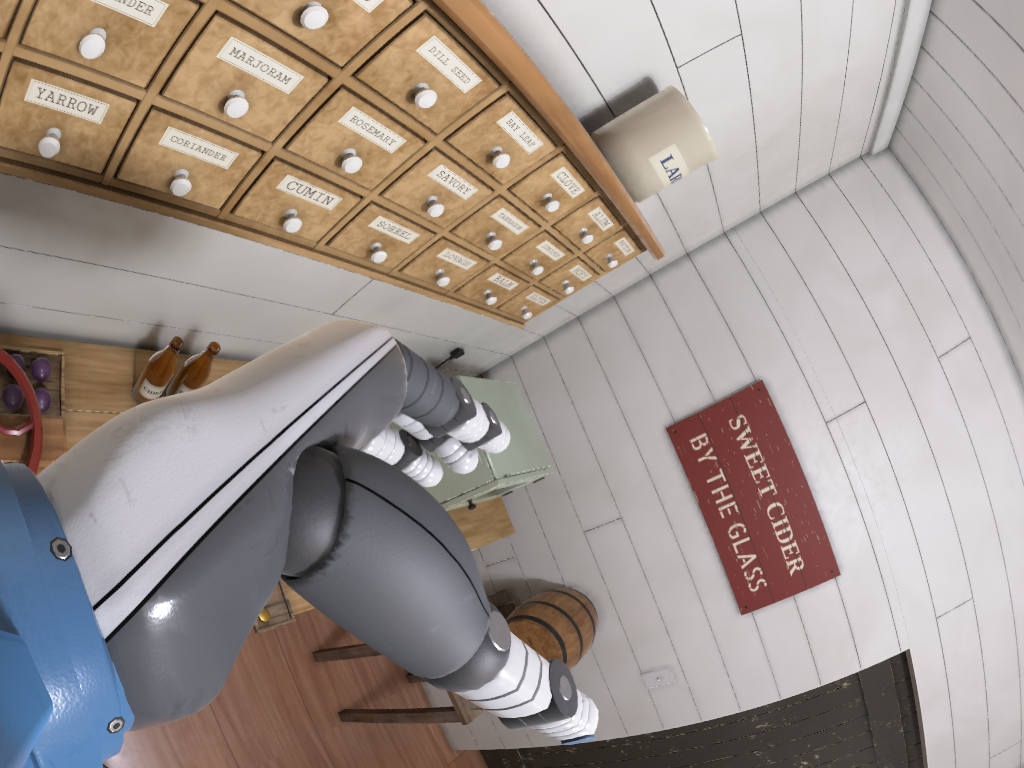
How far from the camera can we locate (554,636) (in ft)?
4.241

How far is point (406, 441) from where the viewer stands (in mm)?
270

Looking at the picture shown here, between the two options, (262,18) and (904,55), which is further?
(904,55)

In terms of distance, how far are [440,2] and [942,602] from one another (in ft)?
6.328

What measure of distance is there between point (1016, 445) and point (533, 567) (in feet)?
5.994

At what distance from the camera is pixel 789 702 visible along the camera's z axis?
133.6 centimetres

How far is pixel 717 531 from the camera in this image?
141.0 cm

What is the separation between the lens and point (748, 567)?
4.418 ft

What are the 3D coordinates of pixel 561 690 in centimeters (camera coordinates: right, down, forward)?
(1.7, 10.8, 14.5)

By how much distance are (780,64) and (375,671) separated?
2.528 m

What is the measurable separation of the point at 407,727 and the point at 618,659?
1.055 meters

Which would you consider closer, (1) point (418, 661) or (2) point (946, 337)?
(1) point (418, 661)

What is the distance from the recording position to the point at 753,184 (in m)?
1.216

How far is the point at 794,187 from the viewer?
1.314 metres

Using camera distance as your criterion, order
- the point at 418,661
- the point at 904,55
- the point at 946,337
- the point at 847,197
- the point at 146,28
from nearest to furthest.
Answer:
the point at 418,661 < the point at 146,28 < the point at 904,55 < the point at 946,337 < the point at 847,197

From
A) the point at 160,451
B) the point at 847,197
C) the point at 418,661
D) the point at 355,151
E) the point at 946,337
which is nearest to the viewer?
the point at 160,451

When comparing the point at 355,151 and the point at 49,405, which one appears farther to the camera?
the point at 49,405

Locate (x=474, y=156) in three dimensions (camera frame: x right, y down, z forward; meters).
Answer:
(-0.044, -0.265, 0.515)

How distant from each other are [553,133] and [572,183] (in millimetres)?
114

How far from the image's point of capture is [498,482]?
1.210 metres

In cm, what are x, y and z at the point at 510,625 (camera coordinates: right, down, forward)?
(-0.5, 74.6, 135.1)

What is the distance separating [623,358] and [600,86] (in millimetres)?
1042

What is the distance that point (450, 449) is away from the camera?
276mm
